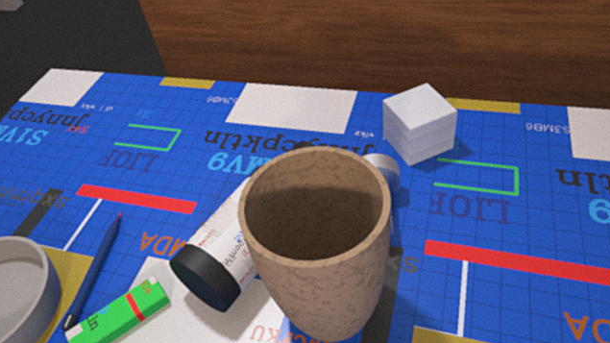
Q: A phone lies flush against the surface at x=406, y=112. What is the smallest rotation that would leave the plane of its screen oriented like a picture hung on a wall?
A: 90 degrees
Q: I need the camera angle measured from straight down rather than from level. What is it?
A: 43 degrees
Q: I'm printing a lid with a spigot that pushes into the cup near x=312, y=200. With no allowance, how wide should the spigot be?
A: 7.3 cm
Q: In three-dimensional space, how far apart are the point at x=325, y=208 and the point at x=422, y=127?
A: 11.9 cm
